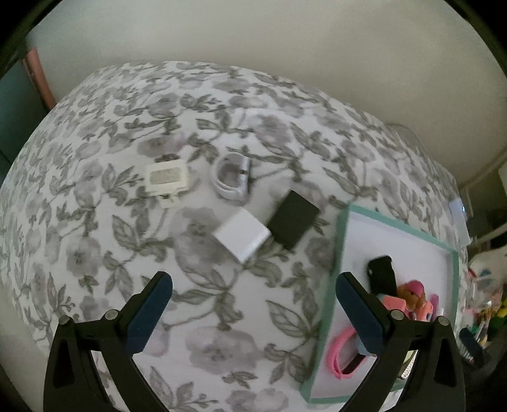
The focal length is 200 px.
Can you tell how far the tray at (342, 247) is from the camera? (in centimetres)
approx. 18.9cm
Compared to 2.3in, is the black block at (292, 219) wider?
no
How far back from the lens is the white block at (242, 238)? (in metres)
approx. 0.187m
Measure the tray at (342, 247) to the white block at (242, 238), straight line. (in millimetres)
approx. 105mm
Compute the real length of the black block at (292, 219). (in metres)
approx. 0.056m
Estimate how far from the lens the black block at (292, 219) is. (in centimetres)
approx. 19.9cm
